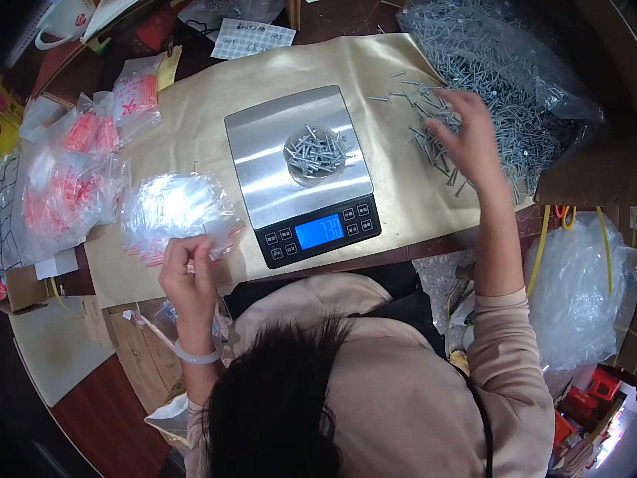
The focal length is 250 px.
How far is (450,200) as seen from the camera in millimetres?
341

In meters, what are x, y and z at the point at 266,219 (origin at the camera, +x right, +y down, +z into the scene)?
(-0.064, -0.023, 0.296)

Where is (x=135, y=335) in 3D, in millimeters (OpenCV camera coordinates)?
(-806, 414, 782)

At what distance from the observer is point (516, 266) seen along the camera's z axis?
0.239 meters

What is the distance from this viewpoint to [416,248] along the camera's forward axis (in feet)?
1.151

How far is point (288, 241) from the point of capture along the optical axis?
0.322 m

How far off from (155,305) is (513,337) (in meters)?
0.658

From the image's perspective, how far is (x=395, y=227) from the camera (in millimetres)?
341

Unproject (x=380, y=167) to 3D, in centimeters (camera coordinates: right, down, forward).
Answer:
(8.7, -10.3, 33.2)

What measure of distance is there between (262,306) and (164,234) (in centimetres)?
19.2

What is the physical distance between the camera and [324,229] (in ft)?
1.065

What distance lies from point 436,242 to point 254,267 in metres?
0.279

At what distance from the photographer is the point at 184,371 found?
0.273 metres

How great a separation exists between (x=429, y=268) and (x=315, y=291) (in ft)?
2.208

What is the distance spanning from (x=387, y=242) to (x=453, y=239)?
131mm

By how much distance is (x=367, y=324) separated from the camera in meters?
0.301

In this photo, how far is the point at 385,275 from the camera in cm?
39.7

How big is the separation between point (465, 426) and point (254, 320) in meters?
0.328
